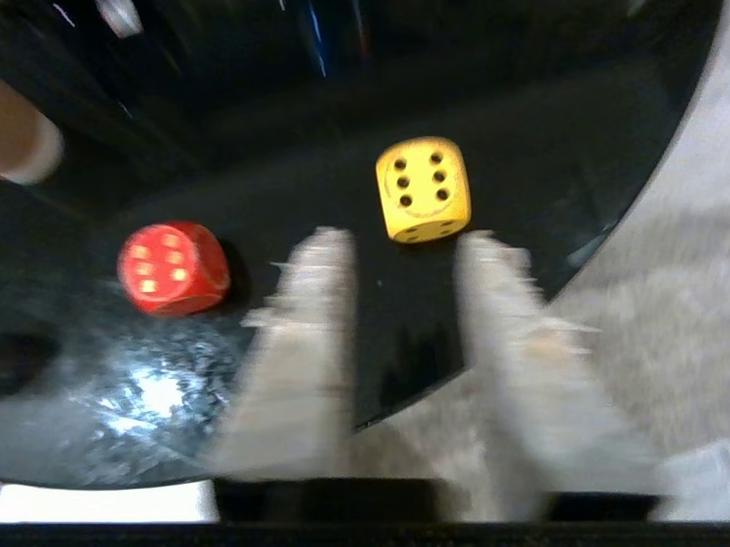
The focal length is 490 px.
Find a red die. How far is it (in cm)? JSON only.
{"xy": [173, 267], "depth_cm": 30.4}
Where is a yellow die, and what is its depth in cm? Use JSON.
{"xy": [423, 191], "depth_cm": 29.3}
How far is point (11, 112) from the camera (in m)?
0.334
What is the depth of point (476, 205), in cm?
33.7
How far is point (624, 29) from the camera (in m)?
0.347
